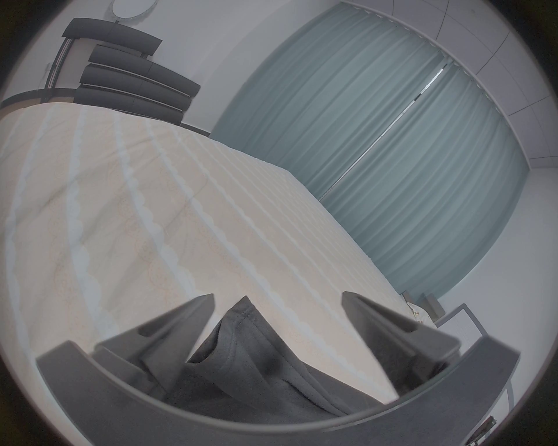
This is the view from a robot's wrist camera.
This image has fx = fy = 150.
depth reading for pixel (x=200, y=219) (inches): 7.3
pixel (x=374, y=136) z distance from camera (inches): 41.6
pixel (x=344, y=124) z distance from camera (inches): 44.6
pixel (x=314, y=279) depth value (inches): 10.7
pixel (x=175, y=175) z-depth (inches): 8.1
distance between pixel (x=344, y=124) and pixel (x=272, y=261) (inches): 56.8
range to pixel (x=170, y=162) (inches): 8.5
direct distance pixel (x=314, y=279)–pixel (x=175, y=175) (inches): 11.9
